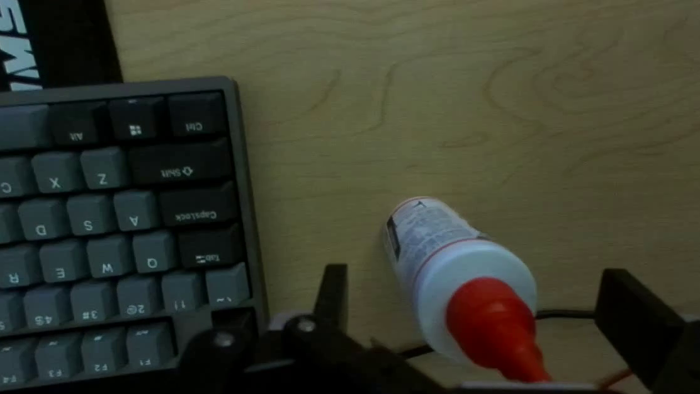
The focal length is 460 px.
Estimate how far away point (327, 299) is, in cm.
13.0
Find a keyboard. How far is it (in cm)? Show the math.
Position in the image: (121, 221)
Opposite edges: (107, 85), (129, 373)
Apparent size = √((129 − 107)² + (373 − 85)²) = 289 px
Physical size ≈ 13.3 cm
Distance from the camera = focal length × physical size / apparent size = 460 × 13.3 / 289 = 21.2 cm
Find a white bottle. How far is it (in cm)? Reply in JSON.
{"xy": [432, 243], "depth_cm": 17.2}
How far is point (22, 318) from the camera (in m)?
0.21
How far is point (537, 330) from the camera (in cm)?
27.8
